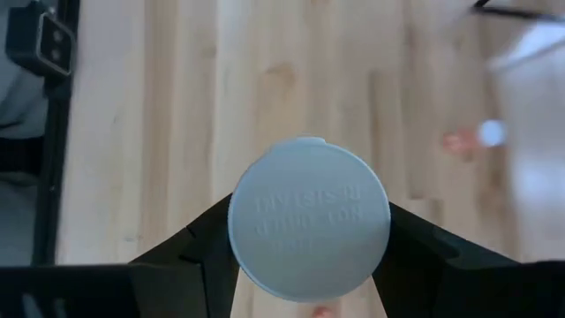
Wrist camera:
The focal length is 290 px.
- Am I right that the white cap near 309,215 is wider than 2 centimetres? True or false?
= true
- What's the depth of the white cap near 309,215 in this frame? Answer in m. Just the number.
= 0.080
